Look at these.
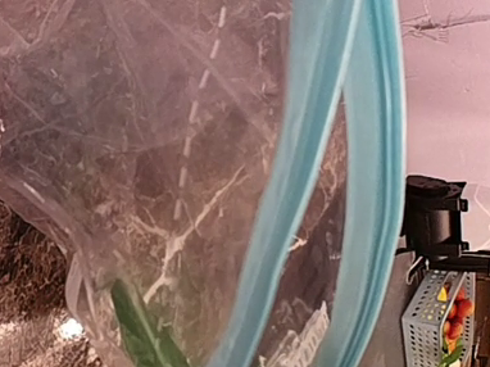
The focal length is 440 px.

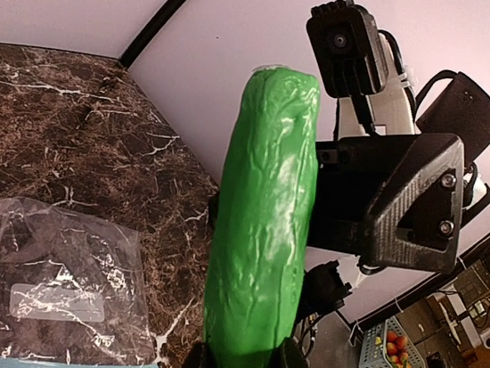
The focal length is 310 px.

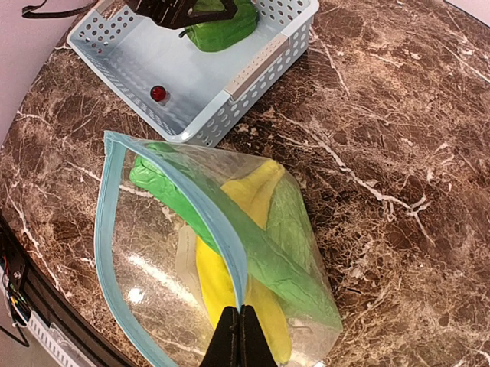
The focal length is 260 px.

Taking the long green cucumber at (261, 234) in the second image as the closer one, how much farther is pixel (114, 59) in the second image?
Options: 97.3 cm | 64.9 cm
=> 64.9 cm
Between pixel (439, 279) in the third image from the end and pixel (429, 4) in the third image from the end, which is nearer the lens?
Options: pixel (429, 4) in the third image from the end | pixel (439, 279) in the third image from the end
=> pixel (429, 4) in the third image from the end
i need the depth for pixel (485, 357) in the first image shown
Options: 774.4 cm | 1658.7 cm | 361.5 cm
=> 361.5 cm
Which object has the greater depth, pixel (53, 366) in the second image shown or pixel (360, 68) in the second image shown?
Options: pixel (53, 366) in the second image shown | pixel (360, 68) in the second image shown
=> pixel (53, 366) in the second image shown
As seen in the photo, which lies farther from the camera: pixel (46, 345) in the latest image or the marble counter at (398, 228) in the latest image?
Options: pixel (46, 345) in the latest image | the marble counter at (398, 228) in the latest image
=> pixel (46, 345) in the latest image
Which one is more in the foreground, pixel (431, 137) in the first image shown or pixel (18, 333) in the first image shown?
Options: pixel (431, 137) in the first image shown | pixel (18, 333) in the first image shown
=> pixel (18, 333) in the first image shown
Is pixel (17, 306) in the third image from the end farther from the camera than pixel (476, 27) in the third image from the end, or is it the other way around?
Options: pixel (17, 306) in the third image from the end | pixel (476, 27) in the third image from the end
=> pixel (476, 27) in the third image from the end
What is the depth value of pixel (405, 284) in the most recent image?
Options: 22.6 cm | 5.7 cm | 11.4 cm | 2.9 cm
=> 22.6 cm
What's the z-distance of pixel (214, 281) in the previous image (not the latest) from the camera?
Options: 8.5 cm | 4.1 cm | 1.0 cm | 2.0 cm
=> 8.5 cm
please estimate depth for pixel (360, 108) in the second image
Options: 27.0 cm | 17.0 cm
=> 17.0 cm
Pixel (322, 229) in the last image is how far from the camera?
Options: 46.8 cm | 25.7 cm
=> 25.7 cm
